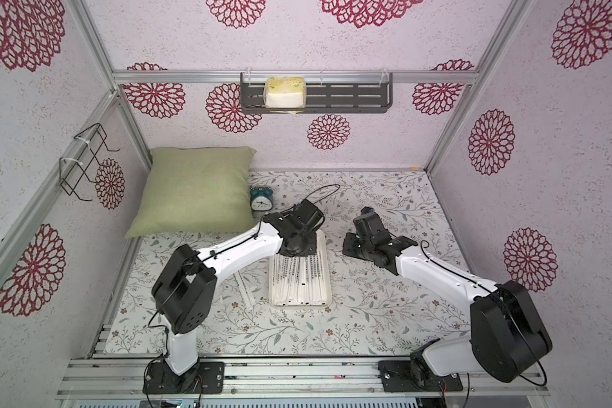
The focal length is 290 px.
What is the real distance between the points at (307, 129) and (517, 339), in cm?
88.7
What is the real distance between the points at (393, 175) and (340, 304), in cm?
62.5
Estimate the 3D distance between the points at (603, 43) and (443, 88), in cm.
42.5
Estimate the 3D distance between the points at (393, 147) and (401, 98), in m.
0.23
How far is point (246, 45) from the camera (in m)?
0.89
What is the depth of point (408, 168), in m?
1.27
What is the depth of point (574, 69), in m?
0.67
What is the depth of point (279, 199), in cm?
115.1
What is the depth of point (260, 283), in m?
0.92
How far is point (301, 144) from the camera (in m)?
1.20
